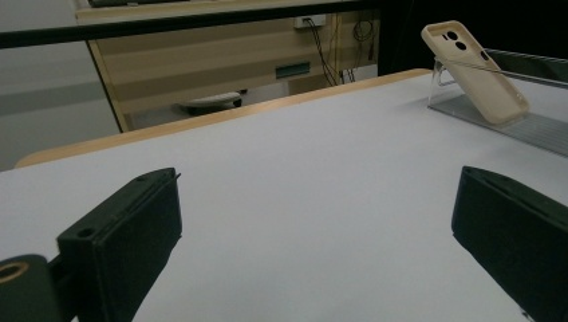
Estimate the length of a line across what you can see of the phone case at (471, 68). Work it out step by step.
Physical size ~ 17.3 cm
Edges: (434, 24), (514, 119)
Size in the image = sqrt((514 - 434)**2 + (119 - 24)**2) = 124 px
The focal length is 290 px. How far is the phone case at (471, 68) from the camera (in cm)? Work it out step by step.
Depth = focal length * physical size / size in the image = 290 * 17.3 / 124 = 40.5 cm
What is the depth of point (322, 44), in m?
1.558
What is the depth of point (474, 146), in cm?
32.9
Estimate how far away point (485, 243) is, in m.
0.083
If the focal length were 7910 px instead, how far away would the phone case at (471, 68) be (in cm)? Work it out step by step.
Depth = focal length * physical size / size in the image = 7910 * 17.3 / 124 = 1103.6 cm
